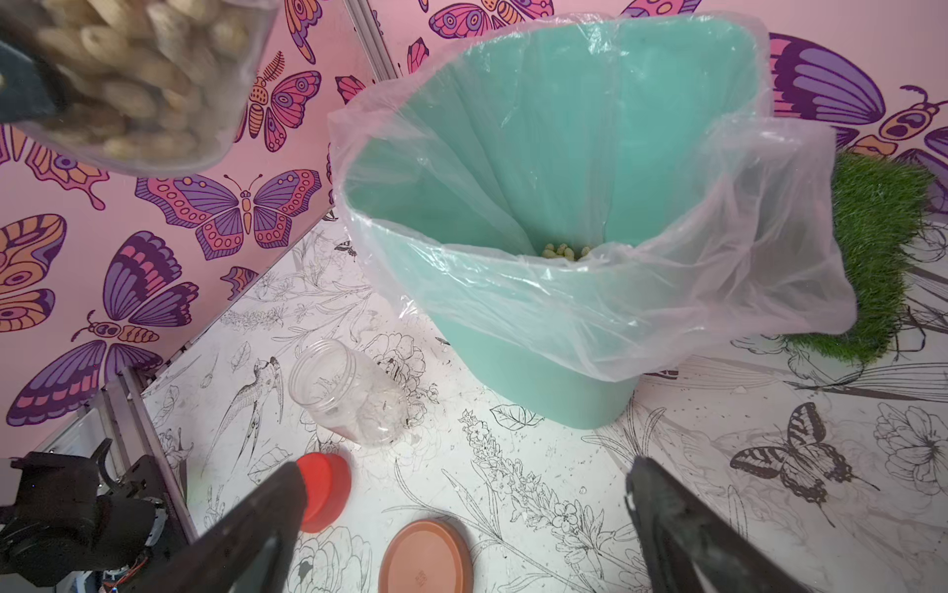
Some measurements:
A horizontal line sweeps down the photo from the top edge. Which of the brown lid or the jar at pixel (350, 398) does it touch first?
the jar
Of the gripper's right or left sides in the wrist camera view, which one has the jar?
left
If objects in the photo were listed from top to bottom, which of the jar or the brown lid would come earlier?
the jar
